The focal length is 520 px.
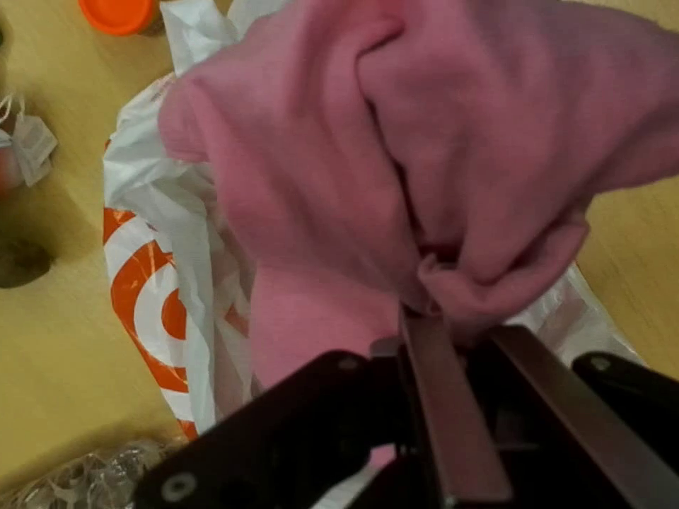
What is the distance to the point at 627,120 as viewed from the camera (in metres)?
0.105

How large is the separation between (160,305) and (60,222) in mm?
122

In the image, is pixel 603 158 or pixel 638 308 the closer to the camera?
pixel 603 158

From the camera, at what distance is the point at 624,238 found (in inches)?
15.72

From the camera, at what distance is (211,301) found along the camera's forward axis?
35.8 centimetres

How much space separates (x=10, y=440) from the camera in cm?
51.8

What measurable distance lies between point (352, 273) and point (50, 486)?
18.25 inches

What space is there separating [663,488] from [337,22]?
0.102 metres

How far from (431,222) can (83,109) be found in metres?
0.396

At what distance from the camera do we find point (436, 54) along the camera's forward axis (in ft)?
0.342

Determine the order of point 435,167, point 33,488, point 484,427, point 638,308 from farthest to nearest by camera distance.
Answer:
point 33,488
point 638,308
point 435,167
point 484,427

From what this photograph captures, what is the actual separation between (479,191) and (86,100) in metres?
0.403

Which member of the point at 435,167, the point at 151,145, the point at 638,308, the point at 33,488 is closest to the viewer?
the point at 435,167

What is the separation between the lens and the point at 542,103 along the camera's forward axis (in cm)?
10.4

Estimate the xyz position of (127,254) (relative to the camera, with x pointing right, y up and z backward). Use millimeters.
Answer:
(-174, 0, -427)

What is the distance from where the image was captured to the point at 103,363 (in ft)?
1.586

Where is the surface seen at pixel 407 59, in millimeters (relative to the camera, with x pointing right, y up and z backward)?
(14, 40, -106)

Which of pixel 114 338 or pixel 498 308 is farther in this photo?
pixel 114 338

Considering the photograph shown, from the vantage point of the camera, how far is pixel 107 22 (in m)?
0.352

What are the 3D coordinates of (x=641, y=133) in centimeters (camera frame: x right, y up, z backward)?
(6.3, 2.5, -10.8)

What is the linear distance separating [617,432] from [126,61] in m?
0.428

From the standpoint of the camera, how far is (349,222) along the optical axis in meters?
0.121

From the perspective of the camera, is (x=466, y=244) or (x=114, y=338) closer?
(x=466, y=244)
